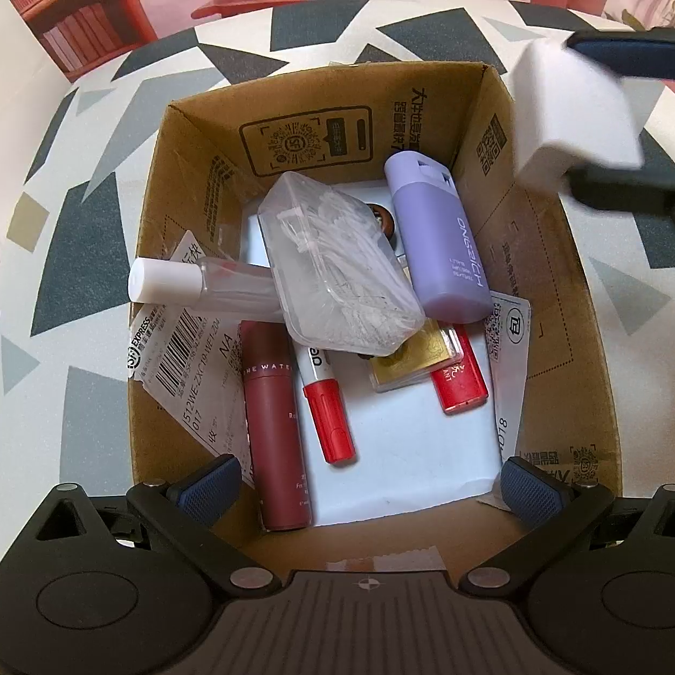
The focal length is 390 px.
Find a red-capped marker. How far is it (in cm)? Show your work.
Location: (322, 390)
Opposite edges: (309, 405), (341, 396)
Apparent size = √((341 - 309)² + (405 - 396)²) = 33 px
Actual size ≈ 1.6 cm
Distance from the camera = focal length × actual size / apparent size = 390 × 1.6 / 33 = 18.9 cm
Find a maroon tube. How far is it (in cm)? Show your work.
Location: (270, 405)
Opposite edges: (248, 428), (297, 421)
Apparent size = √((297 - 248)² + (428 - 421)²) = 49 px
Actual size ≈ 2.5 cm
Distance from the camera = focal length × actual size / apparent size = 390 × 2.5 / 49 = 19.9 cm
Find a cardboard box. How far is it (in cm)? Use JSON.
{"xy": [333, 122], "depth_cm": 17.4}
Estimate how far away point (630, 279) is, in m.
0.21
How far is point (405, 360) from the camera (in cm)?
18.6
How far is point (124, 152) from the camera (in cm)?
26.0
